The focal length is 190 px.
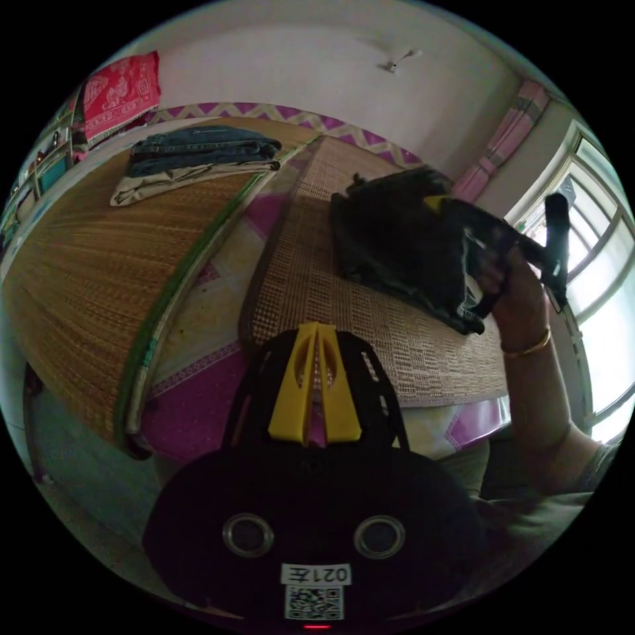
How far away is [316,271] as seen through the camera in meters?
0.326

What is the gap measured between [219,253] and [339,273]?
22.3cm

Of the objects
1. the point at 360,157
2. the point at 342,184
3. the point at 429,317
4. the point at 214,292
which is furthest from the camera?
the point at 360,157

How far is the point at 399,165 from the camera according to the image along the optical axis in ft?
5.092

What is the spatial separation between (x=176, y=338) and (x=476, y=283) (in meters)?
0.935

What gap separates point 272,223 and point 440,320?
44.8 centimetres

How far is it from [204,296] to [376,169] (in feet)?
4.436

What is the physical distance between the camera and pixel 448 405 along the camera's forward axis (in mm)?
307

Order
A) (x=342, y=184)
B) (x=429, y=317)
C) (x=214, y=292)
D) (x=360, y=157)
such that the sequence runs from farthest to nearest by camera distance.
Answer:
(x=360, y=157) > (x=342, y=184) > (x=429, y=317) > (x=214, y=292)

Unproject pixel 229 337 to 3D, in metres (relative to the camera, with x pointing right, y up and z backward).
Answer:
(-0.124, -0.018, -0.238)

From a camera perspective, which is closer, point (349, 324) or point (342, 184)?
point (349, 324)

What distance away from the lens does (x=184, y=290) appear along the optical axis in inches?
8.94

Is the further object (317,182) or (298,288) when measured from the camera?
(317,182)

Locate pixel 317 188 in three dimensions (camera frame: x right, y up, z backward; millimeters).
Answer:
(-9, 418, -488)

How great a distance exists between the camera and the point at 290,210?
39.2 cm

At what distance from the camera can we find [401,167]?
1525mm

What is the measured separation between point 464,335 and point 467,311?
2.56 inches

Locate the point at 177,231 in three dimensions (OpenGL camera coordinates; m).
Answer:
(-0.259, 0.167, -0.256)

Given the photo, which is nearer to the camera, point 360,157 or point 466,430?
point 466,430

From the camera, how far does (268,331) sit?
0.796 ft

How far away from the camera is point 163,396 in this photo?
173 millimetres

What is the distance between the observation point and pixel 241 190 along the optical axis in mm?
360

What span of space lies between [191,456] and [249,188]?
54.2 cm
